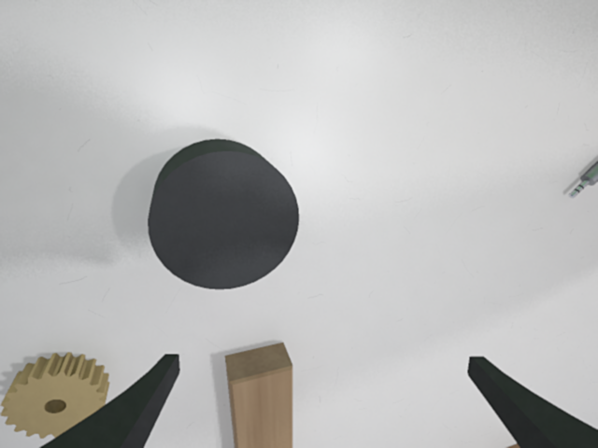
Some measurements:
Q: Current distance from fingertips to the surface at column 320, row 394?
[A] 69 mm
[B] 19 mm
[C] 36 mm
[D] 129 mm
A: [D] 129 mm
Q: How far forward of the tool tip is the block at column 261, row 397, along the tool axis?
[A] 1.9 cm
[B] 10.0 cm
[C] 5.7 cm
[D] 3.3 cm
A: [C] 5.7 cm
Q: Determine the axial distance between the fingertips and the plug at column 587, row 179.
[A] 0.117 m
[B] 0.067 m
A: [A] 0.117 m
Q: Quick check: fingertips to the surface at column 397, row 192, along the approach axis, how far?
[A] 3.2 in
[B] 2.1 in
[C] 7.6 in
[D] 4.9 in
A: [A] 3.2 in
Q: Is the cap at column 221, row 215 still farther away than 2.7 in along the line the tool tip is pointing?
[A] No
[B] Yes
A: [A] No
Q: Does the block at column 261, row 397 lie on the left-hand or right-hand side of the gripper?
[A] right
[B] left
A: [B] left
